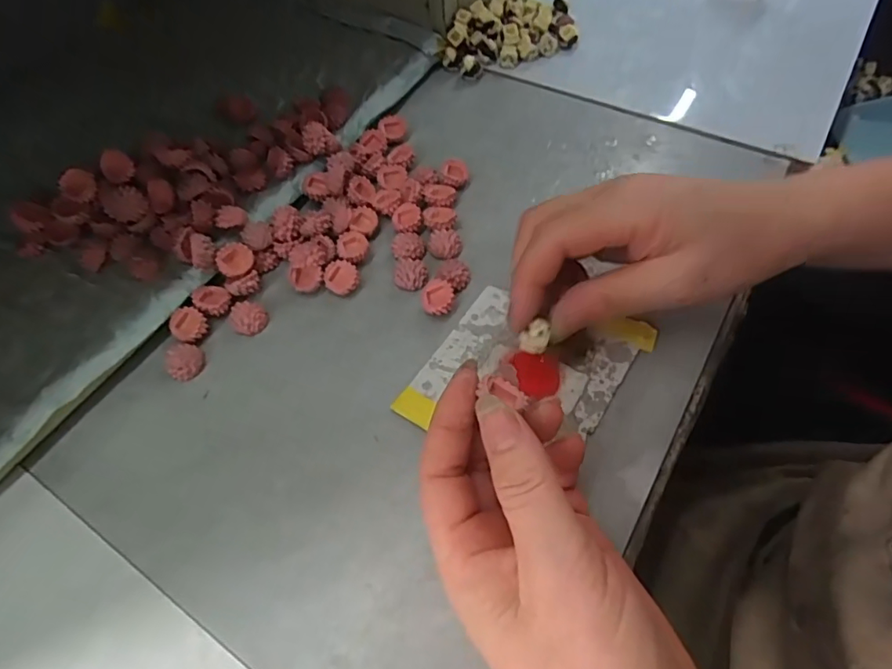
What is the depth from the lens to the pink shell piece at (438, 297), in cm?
29.4
